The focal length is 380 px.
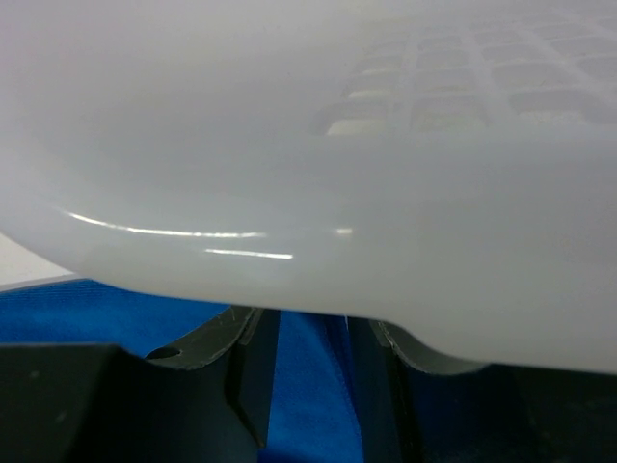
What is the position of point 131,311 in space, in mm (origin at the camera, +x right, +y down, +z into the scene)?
(-91, 36, 187)

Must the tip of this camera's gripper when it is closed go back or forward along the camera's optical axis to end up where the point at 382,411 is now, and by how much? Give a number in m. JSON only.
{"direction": "back", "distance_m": 0.078}

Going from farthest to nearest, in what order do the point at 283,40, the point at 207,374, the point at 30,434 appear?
the point at 283,40 > the point at 207,374 > the point at 30,434

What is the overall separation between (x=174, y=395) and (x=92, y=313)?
0.581 feet

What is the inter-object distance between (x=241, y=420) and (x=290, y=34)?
115mm

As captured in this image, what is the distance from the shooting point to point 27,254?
19.8 centimetres

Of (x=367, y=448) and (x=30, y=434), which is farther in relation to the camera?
(x=367, y=448)

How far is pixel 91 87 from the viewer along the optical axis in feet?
0.498

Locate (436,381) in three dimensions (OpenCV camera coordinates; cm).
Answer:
(1.4, 1.7, 4.4)

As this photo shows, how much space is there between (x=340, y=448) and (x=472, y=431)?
0.166 m

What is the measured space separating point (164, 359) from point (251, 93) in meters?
0.101

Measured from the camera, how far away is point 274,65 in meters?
0.130

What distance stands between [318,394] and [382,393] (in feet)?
0.366

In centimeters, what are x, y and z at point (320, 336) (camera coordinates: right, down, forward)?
(0.2, 4.2, 16.2)

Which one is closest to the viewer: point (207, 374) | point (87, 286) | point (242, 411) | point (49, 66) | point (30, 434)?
point (30, 434)

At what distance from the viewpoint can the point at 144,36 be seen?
0.138 meters

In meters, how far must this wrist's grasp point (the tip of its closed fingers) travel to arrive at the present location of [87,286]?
0.120

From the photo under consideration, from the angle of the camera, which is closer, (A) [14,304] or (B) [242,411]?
(B) [242,411]

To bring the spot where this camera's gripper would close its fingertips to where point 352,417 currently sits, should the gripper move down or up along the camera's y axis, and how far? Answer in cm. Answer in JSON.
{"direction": "down", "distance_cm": 6.5}

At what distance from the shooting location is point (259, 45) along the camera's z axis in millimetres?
129

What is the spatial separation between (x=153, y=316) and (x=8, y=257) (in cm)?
9.5

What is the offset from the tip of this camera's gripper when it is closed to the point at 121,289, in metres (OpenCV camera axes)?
(-0.093, 0.007, 0.033)

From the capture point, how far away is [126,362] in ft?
0.123

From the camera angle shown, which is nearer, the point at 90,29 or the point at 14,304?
the point at 90,29

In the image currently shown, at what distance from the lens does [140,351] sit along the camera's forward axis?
196 millimetres

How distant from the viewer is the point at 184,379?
0.045 m

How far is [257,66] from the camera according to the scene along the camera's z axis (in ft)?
0.432
